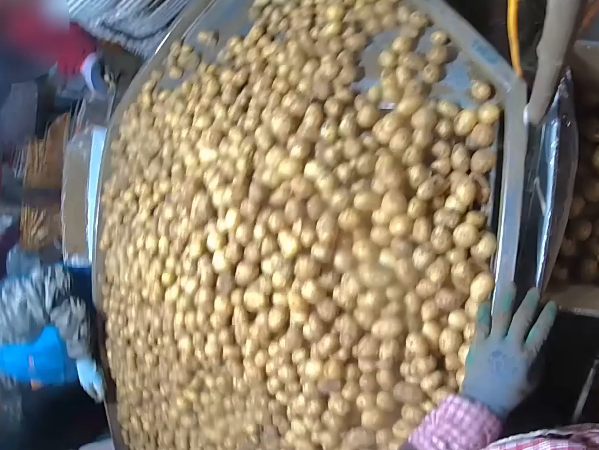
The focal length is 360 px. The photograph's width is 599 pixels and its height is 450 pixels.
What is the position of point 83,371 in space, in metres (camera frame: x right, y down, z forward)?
(-0.626, 0.369, 0.811)

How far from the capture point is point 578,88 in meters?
0.452

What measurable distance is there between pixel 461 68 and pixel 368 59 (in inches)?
6.72

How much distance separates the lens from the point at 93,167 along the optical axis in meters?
0.974

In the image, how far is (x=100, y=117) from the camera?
1.343m

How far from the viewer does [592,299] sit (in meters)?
0.492

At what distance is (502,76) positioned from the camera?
1.405 feet

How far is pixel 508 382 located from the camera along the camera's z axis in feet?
1.172

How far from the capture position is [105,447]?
3.474 feet

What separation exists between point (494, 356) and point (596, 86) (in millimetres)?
516

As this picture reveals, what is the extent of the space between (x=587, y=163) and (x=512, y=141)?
0.239m

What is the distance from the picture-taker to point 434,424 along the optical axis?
377mm

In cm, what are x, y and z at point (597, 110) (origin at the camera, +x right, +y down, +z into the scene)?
(52.8, -23.0, 47.6)

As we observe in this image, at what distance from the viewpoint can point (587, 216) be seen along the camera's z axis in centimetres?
50.5

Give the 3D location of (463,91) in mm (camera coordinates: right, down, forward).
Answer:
(252, -222, 514)
